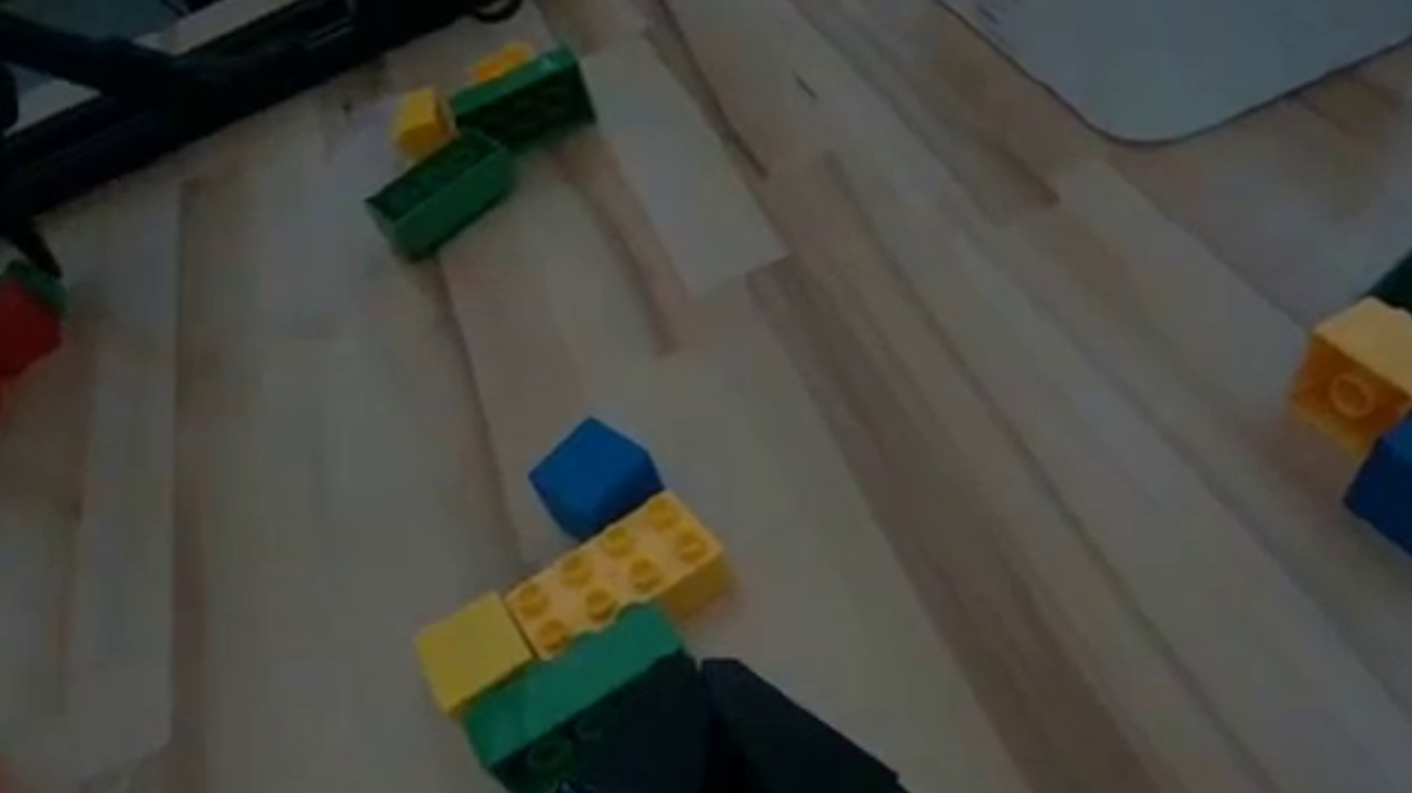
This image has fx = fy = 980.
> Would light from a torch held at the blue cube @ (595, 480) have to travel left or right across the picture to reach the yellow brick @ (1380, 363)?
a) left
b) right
b
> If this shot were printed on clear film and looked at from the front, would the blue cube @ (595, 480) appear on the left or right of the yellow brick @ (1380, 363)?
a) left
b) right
a
